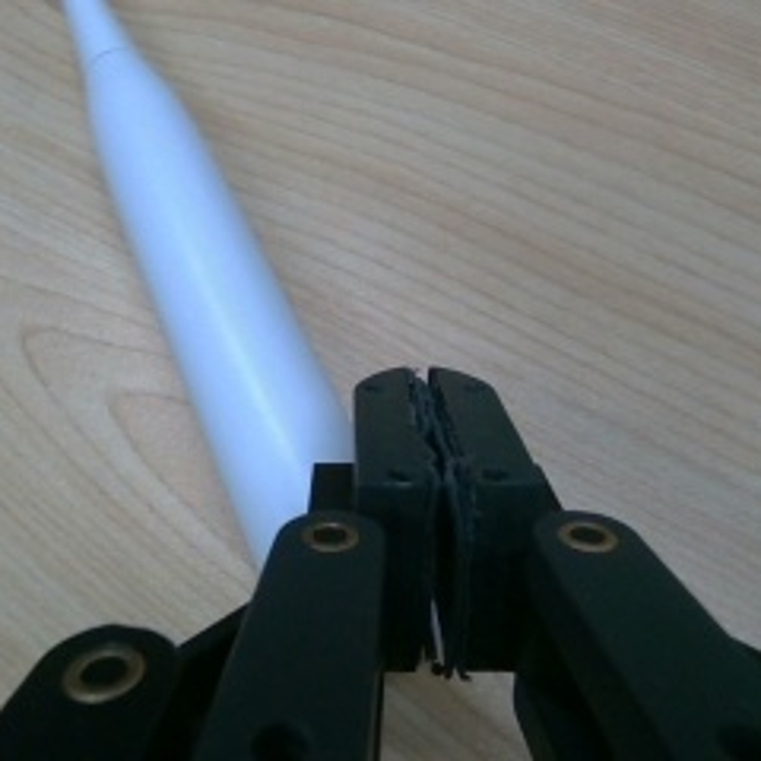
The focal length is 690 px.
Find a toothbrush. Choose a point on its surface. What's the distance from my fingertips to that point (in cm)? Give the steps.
Where the fingertips would meet: pixel (414, 420), depth ~ 11.2 cm
Toothbrush: pixel (261, 391), depth ~ 10.9 cm
Ahead = object depth - fingertip depth = 10.9 - 11.2 = -0.3 cm
Right of the fingertips ~ -2.4 cm
Down from the fingertips ~ -0.5 cm
Total distance = sqrt(ahead**2 + right**2 + down**2) = sqrt((-0.3)**2 + (-2.4)**2 + (-0.5)**2) = 2.5 cm
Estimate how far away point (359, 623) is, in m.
0.058
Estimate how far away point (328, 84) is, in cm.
17.8
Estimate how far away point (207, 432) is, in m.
0.134
